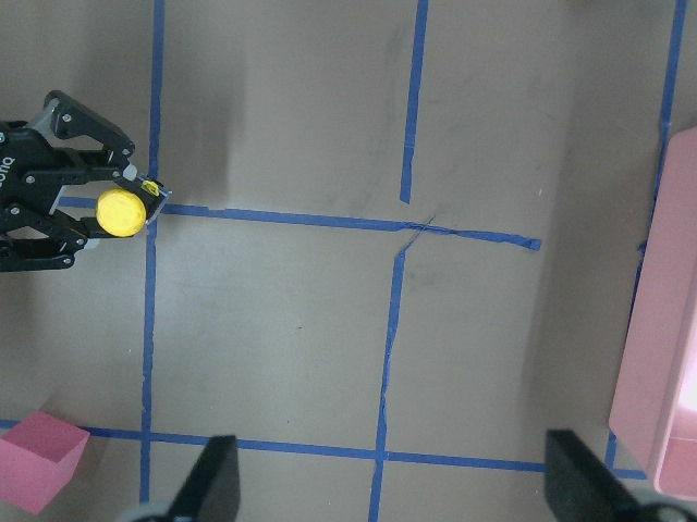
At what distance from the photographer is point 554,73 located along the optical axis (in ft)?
1.528

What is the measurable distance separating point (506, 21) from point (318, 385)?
0.391 meters

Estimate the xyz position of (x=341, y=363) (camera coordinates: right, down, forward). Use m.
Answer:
(-0.009, 0.102, 0.509)

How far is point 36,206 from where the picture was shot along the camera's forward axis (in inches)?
13.36

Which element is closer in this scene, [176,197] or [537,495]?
[176,197]

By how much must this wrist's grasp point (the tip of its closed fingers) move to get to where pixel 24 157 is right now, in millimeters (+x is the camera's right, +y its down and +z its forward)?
(-219, -125, 159)

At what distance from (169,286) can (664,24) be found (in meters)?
0.526

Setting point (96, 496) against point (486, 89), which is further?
point (96, 496)

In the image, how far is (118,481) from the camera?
1.741 feet

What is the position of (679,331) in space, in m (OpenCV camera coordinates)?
(0.270, 0.056, 0.414)

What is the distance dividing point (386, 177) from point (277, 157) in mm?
105

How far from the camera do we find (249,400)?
20.32 inches

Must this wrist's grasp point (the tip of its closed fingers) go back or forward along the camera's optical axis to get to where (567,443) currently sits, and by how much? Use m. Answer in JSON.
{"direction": "back", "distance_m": 0.027}

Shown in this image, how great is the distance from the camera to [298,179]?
483 mm

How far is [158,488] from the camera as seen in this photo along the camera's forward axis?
1.743 ft

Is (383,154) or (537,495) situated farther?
(537,495)

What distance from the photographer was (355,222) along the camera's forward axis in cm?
48.8

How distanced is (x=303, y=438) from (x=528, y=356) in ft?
0.800

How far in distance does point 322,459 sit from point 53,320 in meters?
0.307

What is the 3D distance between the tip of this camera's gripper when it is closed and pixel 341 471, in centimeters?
39.9

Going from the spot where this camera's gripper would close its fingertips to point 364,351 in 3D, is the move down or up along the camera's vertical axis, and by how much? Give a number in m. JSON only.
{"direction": "down", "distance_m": 0.032}

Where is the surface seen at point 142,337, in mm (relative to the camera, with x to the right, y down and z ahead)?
(-209, 75, 508)

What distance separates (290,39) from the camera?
46.5 cm

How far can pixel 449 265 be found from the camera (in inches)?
19.42

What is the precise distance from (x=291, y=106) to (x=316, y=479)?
0.377 metres
